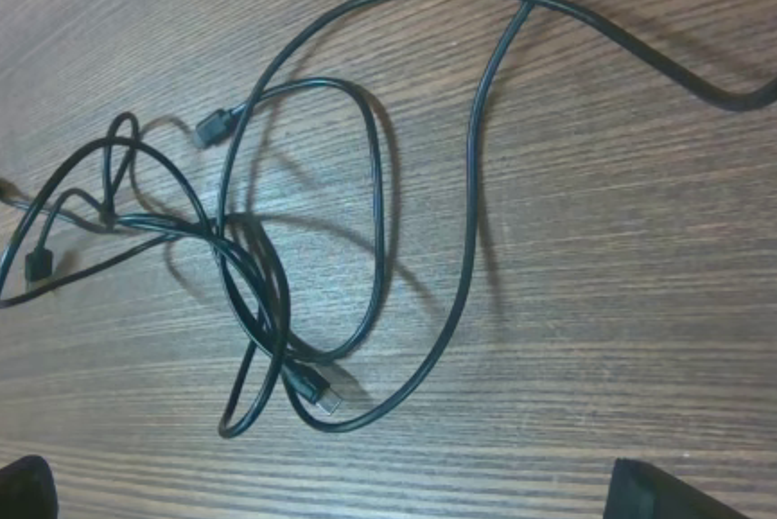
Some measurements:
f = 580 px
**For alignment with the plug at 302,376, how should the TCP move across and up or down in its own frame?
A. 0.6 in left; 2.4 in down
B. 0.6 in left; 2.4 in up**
A.

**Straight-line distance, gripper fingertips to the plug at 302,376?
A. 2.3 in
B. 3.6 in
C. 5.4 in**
C.

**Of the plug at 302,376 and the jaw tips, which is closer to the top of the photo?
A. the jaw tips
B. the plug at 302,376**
B.

